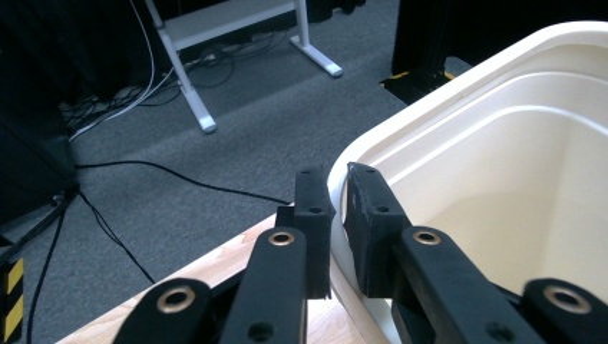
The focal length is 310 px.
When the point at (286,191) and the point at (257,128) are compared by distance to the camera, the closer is the point at (286,191).
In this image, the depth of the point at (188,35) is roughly 1.55 m.
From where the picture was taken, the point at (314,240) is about 0.08 m away.
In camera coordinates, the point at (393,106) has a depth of 1.52 m.
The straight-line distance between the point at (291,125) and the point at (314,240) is 1.44 m.
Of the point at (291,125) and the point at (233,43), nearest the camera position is the point at (291,125).
